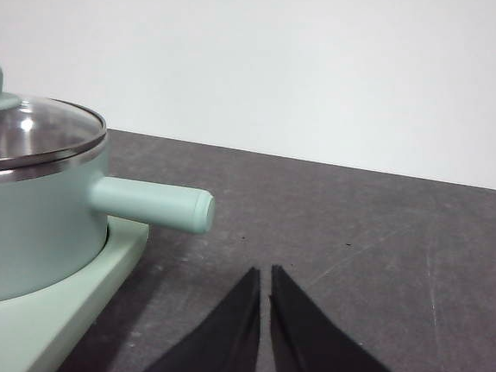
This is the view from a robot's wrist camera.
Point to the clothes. I can't find the clothes in this picture.
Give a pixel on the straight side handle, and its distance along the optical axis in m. [154, 204], 0.26m
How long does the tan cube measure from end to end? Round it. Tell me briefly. I can't tell, because I don't see any tan cube.
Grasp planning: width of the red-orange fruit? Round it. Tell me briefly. The camera can't see the red-orange fruit from here.
